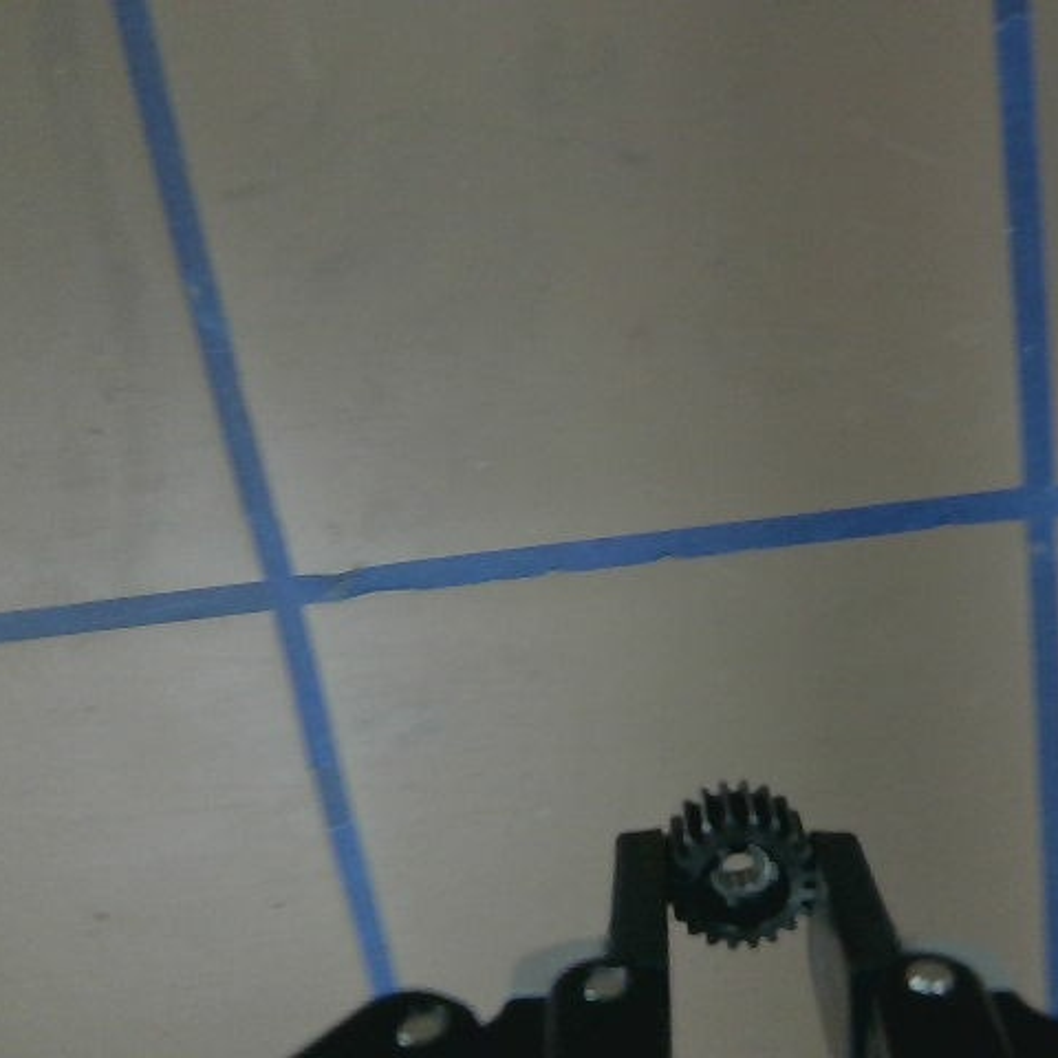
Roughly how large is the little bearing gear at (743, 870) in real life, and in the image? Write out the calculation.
Physical size ~ 2.1 cm
Edges: (740, 784), (747, 943)
Apparent size = sqrt((747 - 740)**2 + (943 - 784)**2) = 159 px
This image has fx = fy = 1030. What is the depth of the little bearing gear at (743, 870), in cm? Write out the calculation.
Distance = focal length * physical size / apparent size = 1030 * 2.1 / 159 = 13.6 cm
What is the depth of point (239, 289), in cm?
30.0
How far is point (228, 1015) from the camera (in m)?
0.371
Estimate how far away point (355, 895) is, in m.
0.357
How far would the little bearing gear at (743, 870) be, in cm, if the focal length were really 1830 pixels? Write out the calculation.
Distance = focal length * physical size / apparent size = 1830 * 2.1 / 159 = 24.2 cm
